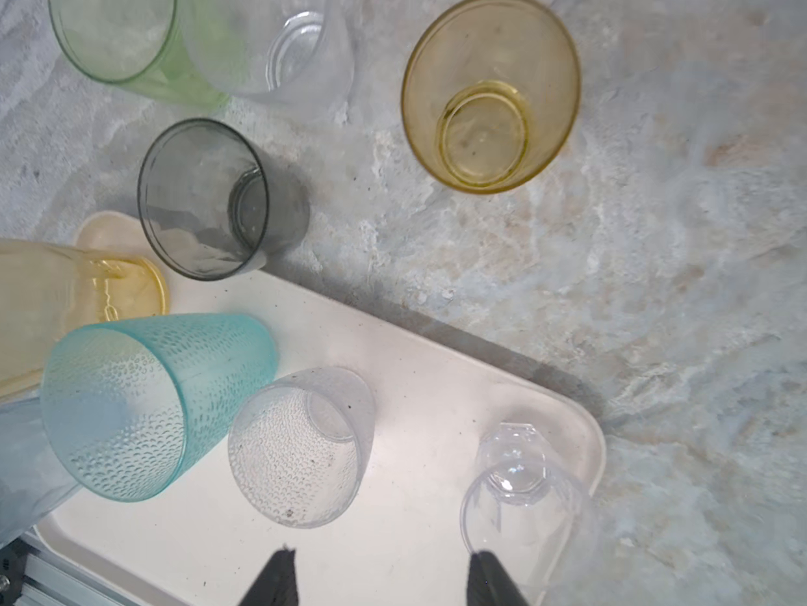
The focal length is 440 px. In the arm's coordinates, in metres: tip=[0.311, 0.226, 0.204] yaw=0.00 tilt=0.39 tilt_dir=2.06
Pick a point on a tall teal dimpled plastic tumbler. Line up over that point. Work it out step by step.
Tall teal dimpled plastic tumbler: at (149, 384)
Where the gripper would land: (448, 372)
Error right in the image ≈ -0.125 m
Error up in the image ≈ 0.014 m (measured parallel to the ground, though from here the point appears below the landing spot)
Image right, in the arm's axes = (cos(yaw), sin(yaw)) = (cos(0.00), sin(0.00)) = (1.000, 0.000)
Image up, in the arm's axes = (-sin(yaw), cos(yaw)) = (0.000, 1.000)
Move = error right × image right + error up × image up = -0.125 × (1.000, 0.000) + 0.014 × (0.000, 1.000) = (-0.125, 0.014) m
New position = tip + move = (0.311, 0.226) + (-0.125, 0.014) = (0.186, 0.240) m
Distance to move = √((-0.125)² + 0.014²) = 0.126 m
Lined up before the move (within 0.02 m)? 0.126 ≥ 0.02, so no
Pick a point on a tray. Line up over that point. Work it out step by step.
Tray: at (179, 549)
Where the gripper would land: (448, 372)
Error right in the image ≈ -0.210 m
Error up in the image ≈ -0.146 m
Image right, in the arm's axes = (cos(yaw), sin(yaw)) = (cos(0.00), sin(0.00)) = (1.000, 0.000)
Image up, in the arm's axes = (-sin(yaw), cos(yaw)) = (0.000, 1.000)
Move = error right × image right + error up × image up = -0.210 × (1.000, 0.000) + (-0.146) × (0.000, 1.000) = (-0.210, -0.146) m
New position = tip + move = (0.311, 0.226) + (-0.210, -0.146) = (0.101, 0.080) m
Distance to move = √((-0.210)² + (-0.146)²) = 0.256 m
Lined up before the move (within 0.02 m)? 0.256 ≥ 0.02, so no
